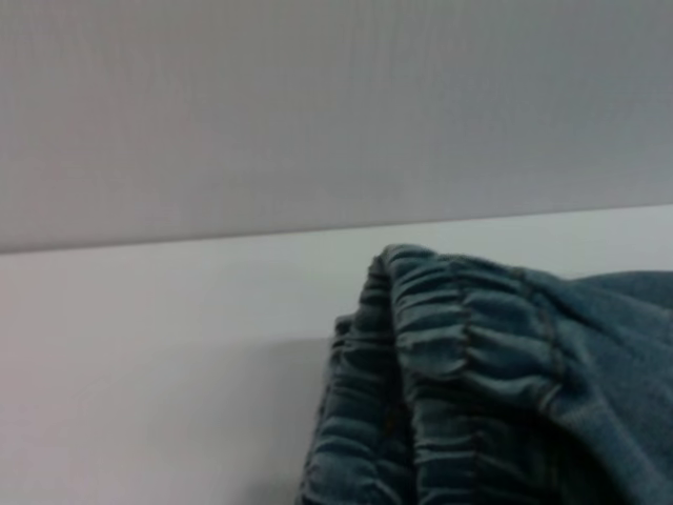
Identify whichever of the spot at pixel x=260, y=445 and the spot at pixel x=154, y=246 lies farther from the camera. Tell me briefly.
The spot at pixel x=154, y=246 sits farther back.
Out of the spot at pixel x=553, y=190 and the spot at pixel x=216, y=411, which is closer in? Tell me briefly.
I'd say the spot at pixel x=216, y=411.
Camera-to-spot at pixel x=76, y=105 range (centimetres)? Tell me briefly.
About 24.7 centimeters.
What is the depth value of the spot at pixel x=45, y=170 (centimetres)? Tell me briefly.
Roughly 26.7 centimeters.
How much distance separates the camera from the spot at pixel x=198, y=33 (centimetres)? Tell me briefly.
Roughly 23.3 centimeters.
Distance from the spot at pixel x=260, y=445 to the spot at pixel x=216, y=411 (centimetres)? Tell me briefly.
Close to 2.2 centimeters.
